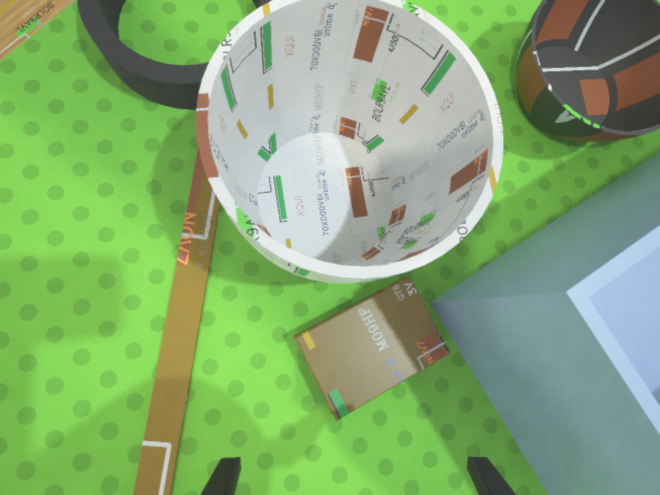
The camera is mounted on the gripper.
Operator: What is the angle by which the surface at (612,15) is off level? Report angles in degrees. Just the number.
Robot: 69
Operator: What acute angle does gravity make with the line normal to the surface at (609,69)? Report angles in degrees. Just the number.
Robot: 59
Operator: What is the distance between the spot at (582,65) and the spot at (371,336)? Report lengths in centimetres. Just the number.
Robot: 20.6
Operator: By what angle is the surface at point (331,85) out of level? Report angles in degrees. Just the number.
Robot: 80
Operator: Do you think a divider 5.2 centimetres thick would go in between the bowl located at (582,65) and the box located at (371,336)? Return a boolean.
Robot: true
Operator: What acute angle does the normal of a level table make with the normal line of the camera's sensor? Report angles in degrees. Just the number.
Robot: 12
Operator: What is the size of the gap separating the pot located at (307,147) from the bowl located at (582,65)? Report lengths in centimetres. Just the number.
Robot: 6.3
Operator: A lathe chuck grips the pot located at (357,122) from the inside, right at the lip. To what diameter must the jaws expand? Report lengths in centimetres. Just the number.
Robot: 9.3
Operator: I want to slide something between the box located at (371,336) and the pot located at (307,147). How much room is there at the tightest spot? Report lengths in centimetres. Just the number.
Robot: 1.3
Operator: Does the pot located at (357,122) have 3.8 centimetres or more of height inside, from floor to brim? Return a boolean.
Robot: true
